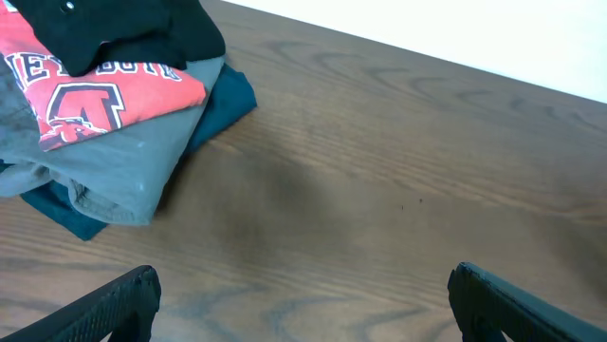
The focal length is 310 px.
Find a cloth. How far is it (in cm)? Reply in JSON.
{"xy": [93, 32], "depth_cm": 29.3}
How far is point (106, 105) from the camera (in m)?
0.307
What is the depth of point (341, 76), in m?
0.589
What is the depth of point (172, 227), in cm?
39.6
